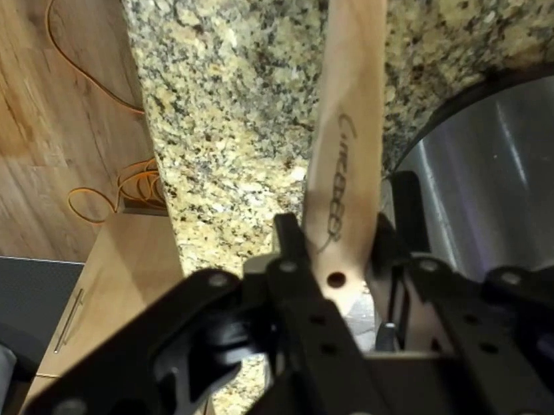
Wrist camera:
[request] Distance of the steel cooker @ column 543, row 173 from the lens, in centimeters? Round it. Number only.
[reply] 27
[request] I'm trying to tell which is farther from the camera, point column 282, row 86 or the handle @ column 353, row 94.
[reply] point column 282, row 86
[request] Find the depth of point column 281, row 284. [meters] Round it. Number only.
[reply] 0.12
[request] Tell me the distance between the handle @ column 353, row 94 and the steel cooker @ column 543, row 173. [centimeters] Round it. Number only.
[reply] 17
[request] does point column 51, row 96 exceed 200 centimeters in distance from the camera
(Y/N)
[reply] N
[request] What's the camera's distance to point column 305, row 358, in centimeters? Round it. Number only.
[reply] 9
